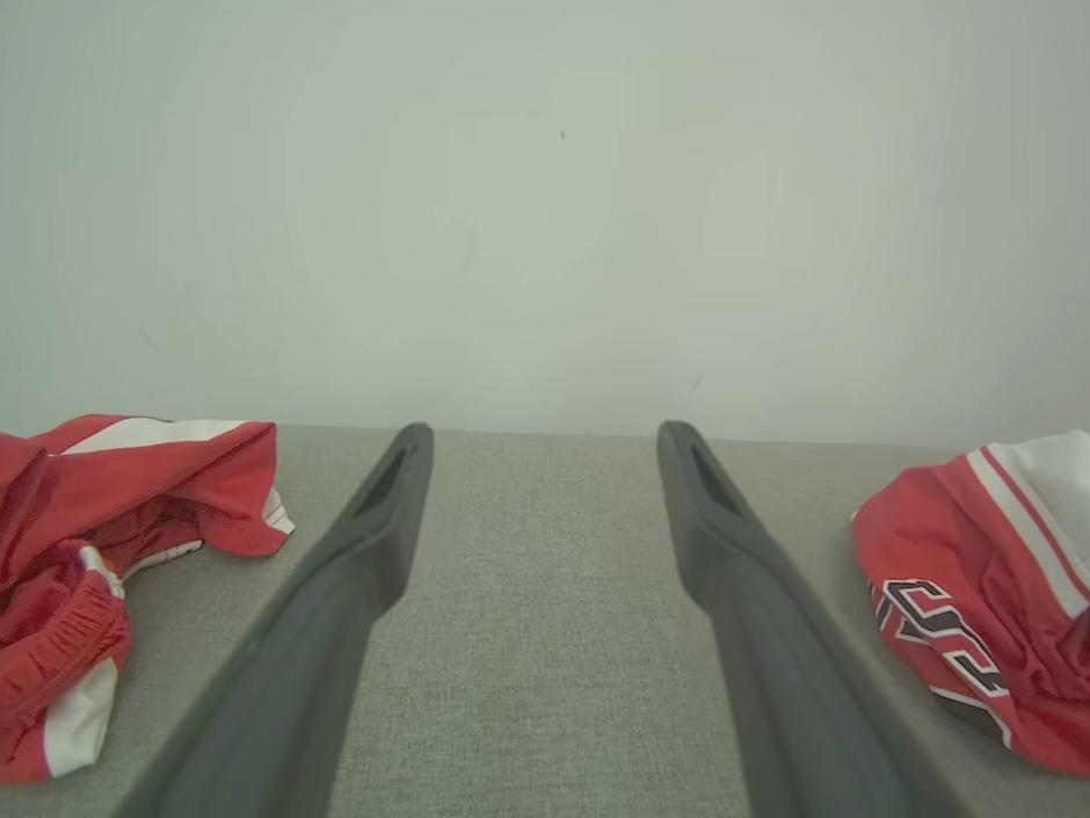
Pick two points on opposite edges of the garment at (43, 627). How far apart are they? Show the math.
Actual size: about 12.9 cm
Edge pixels: (31, 439), (53, 776)
Size in pixels = sqrt((53 - 31)^2 + (776 - 439)^2) = 338 px
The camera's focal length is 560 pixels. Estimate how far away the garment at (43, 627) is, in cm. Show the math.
Distance from the camera = focal length * actual size / size in pixels = 560 * 12.9 / 338 = 21.4 cm
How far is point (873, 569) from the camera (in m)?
0.28
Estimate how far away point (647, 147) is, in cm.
53.7
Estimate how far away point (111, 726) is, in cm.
21.1
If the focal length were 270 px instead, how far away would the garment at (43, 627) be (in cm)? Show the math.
Distance from the camera = focal length * actual size / size in pixels = 270 * 12.9 / 338 = 10.3 cm
